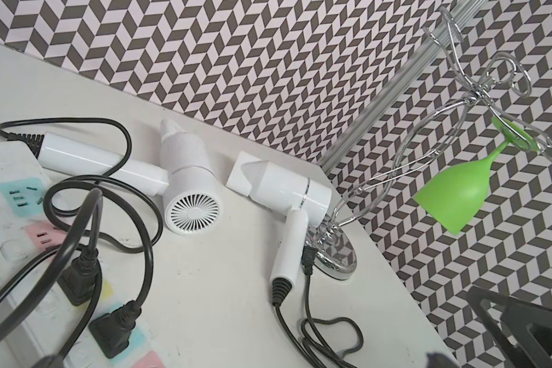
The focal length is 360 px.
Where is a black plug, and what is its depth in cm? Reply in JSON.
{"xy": [109, 328], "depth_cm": 25.3}
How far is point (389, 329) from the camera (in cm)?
56.9
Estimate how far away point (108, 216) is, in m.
0.383
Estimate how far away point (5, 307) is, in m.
0.244
